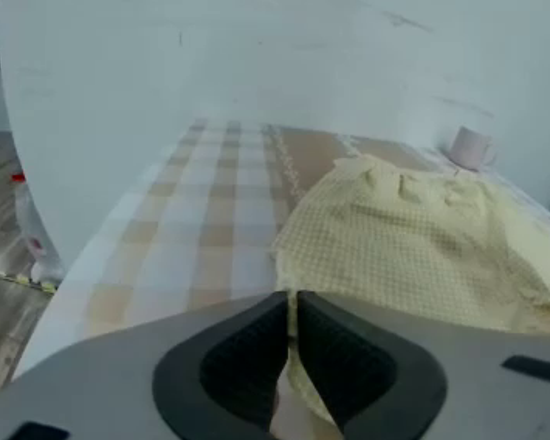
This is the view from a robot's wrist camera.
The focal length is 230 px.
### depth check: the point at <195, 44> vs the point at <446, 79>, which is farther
the point at <446, 79>

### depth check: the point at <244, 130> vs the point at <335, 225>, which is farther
the point at <244, 130>

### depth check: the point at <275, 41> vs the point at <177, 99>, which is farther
the point at <177, 99>

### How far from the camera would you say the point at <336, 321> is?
8.3 centimeters

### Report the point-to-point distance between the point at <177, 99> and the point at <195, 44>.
12.5 centimeters

